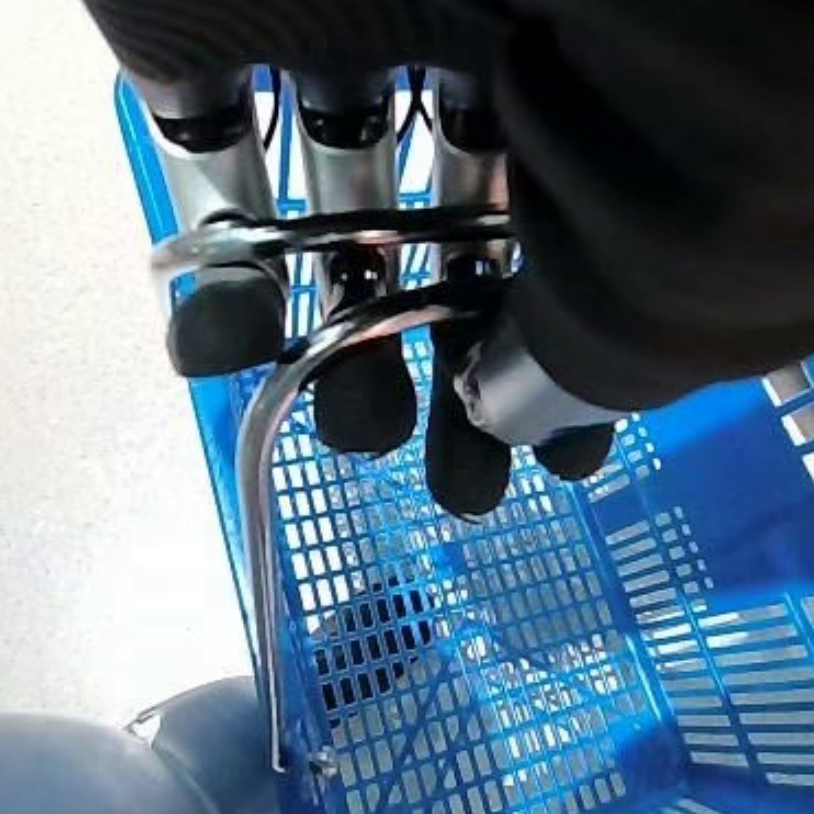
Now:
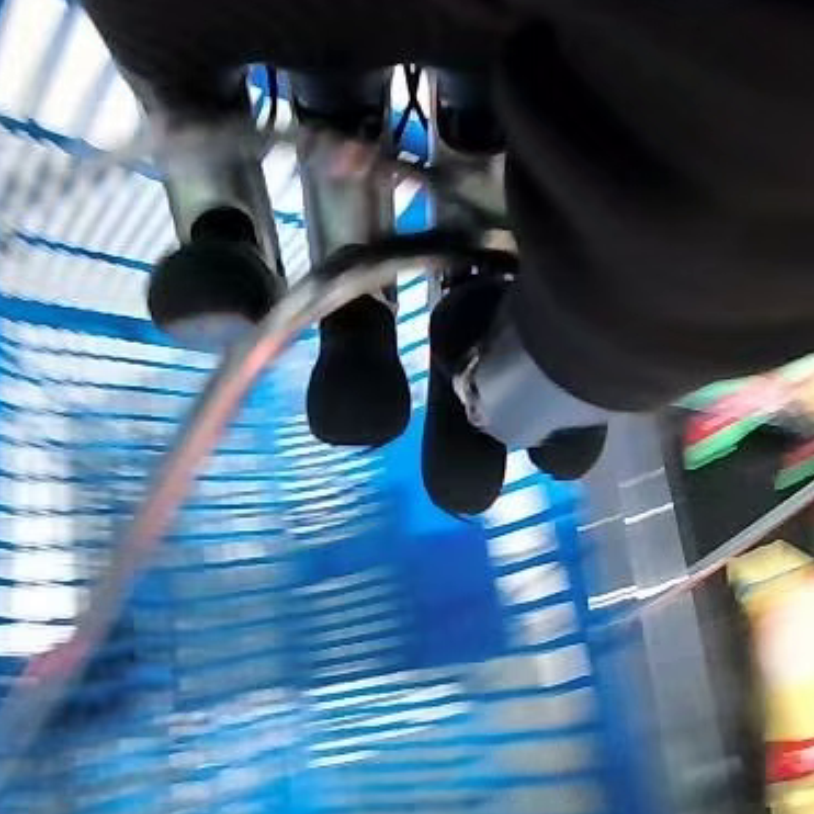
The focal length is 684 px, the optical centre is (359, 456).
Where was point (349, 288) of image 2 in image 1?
moved
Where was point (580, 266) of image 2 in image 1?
on the gripper
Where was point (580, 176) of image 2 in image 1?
on the gripper
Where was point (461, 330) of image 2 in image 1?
on the gripper
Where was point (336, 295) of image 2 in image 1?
moved
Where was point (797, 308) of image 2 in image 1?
on the gripper
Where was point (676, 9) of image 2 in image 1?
on the gripper
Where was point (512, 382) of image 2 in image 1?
on the gripper
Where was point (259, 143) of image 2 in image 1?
on the gripper
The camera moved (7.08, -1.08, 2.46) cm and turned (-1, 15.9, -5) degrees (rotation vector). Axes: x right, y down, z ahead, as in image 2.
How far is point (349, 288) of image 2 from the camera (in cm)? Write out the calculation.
In image 1: it moved, so can't triangulate
Estimated depth ≈ 12.5 cm
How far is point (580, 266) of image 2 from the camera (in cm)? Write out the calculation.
In image 1: it moves with the camera, so can't triangulate
Estimated depth ≈ 6.8 cm
